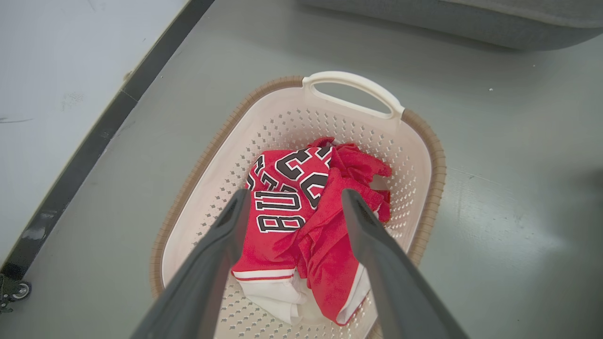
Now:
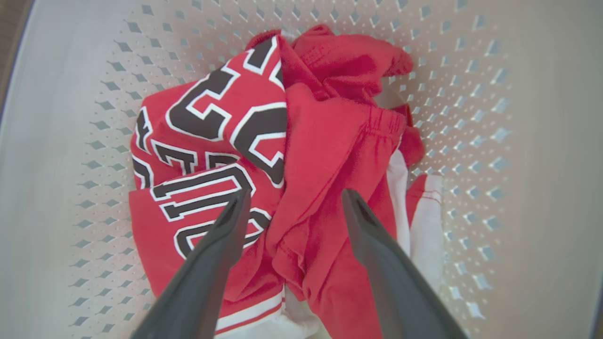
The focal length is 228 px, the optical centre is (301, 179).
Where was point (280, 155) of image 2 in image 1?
[319, 195]
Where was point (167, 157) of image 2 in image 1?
[265, 180]
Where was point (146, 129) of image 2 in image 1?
[262, 165]
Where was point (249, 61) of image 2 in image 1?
[318, 152]
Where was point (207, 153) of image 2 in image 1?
[283, 184]
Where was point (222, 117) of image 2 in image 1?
[300, 172]
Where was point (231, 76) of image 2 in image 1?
[308, 156]
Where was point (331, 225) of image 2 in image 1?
[332, 234]
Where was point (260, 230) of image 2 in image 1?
[298, 226]
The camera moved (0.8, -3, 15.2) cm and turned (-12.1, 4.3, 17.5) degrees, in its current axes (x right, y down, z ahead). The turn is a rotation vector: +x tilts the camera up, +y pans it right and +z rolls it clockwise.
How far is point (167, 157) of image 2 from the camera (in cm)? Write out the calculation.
Match in image 1: (265, 180)
Lens distortion: small
With the camera's turn undone = (265, 180) rotated by (12.1, -4.3, -17.5) degrees = (241, 146)
Shift in x = 241 - 167 = 74 px
Pixels from centre = 241 - 301 = -60 px
Depth = (focal length × move right - pixels from centre × move ahead) / shift = (228 × 0.8 - (-60) × 15.2) / 74 = (182.4 - (-912)) / 74 = 1094.4 / 74 = 14.8 cm
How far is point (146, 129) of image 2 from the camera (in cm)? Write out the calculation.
Match in image 1: (262, 165)
Lens distortion: small
With the camera's turn undone = (262, 165) rotated by (12.1, -4.3, -17.5) degrees = (233, 131)
Shift in x = 233 - 146 = 87 px
Pixels from centre = 233 - 301 = -68 px
Depth = (focal length × move right - pixels from centre × move ahead) / shift = (228 × 0.8 - (-68) × 15.2) / 87 = (182.4 - (-1033.6)) / 87 = 1216 / 87 = 14.0 cm
